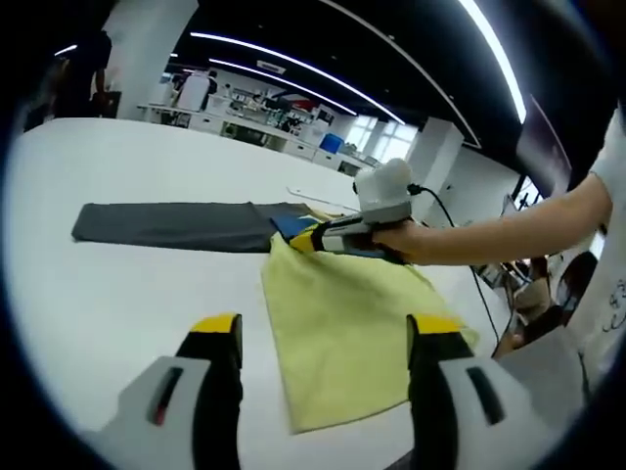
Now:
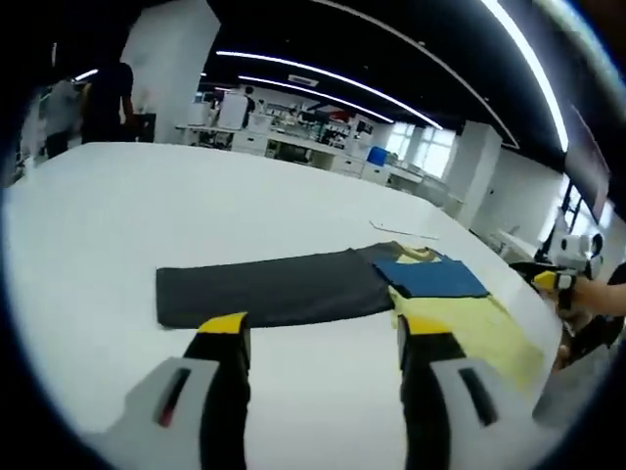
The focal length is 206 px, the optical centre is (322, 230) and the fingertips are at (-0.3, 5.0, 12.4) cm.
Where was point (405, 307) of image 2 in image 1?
[283, 252]
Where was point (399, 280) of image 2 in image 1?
[291, 232]
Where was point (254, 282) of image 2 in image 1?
[153, 217]
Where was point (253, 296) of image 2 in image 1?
[149, 225]
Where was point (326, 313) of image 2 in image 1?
[200, 244]
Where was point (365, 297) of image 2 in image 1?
[245, 238]
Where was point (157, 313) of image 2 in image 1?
[73, 229]
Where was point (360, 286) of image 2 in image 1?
[244, 230]
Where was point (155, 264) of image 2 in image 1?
[84, 202]
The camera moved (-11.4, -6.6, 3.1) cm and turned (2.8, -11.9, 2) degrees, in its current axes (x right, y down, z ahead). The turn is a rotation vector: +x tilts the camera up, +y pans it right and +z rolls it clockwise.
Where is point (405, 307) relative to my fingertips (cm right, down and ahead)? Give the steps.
Same point in image 1: (283, 252)
Lens distortion: too large to triangulate
Estimated depth ≈ 27.2 cm
Right of the camera ≈ 12.3 cm
Down from the camera ≈ 11.4 cm
Offset = (right, down, depth) − fingertips = (12.3, 11.4, 27.2) − (-0.3, 5.0, 12.4) = (12.6, 6.4, 14.8) cm
Is that point where the fingertips would close? no
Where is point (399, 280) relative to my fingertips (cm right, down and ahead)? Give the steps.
Same point in image 1: (291, 232)
Lens distortion: too large to triangulate
Estimated depth ≈ 33.2 cm
Right of the camera ≈ 13.4 cm
Down from the camera ≈ 8.6 cm
Offset = (right, down, depth) − fingertips = (13.4, 8.6, 33.2) − (-0.3, 5.0, 12.4) = (13.7, 3.6, 20.8) cm
Is that point where the fingertips would close? no
